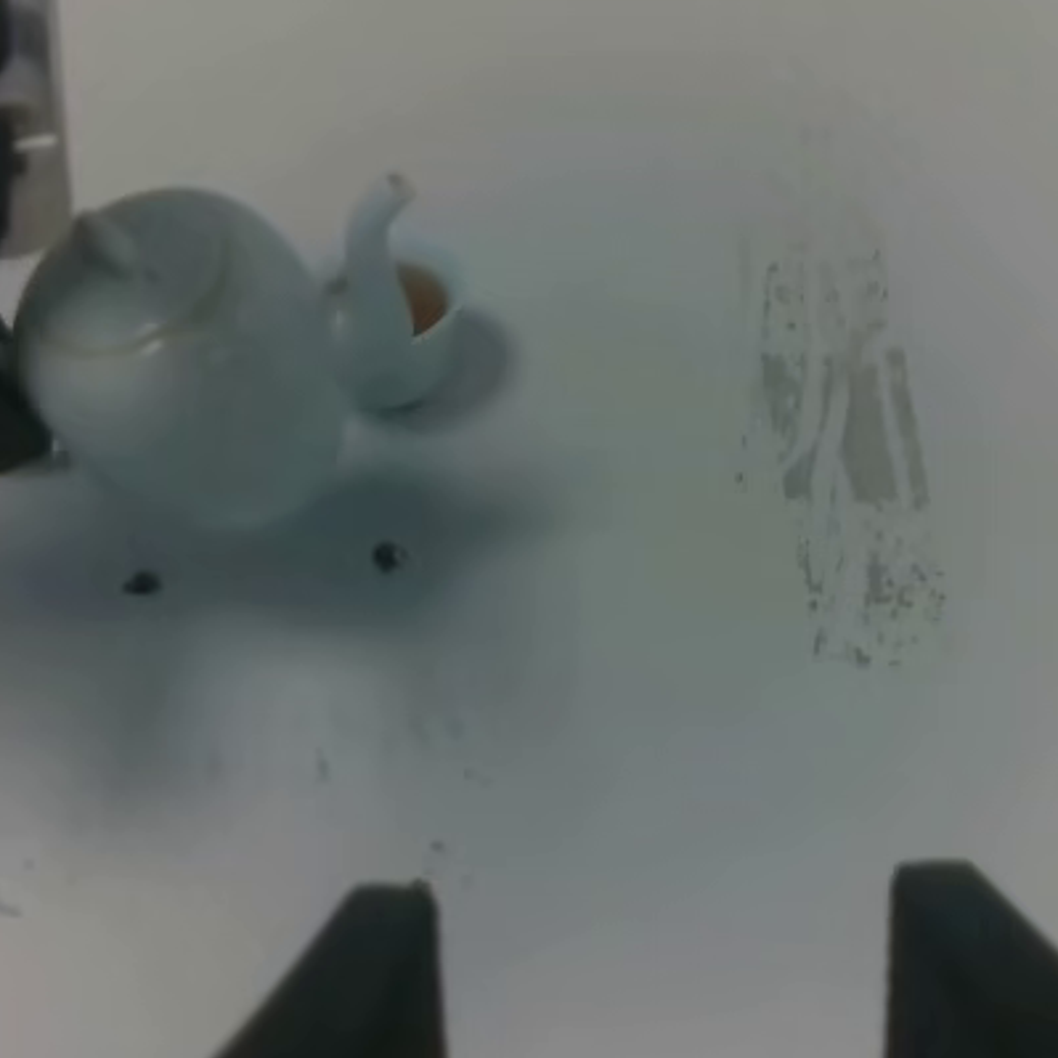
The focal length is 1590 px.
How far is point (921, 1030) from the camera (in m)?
0.107
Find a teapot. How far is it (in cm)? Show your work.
Pixel: (194, 369)
Opposite edges: (223, 196), (243, 527)
Size in the image = sqrt((243 - 223)^2 + (527 - 196)^2) = 332 px
True size: about 7.8 cm
Depth = focal length * true size / size in the image = 1590 * 7.8 / 332 = 37.4 cm
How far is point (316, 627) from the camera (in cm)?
45.4
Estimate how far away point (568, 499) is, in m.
0.477
